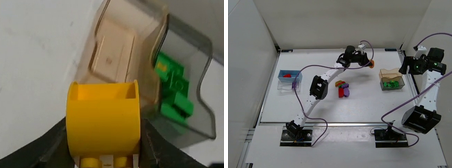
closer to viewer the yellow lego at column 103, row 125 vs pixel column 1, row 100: the yellow lego at column 103, row 125
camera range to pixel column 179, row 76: 0.378 m
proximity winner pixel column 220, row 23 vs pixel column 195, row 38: pixel column 195, row 38
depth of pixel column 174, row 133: 0.301 m
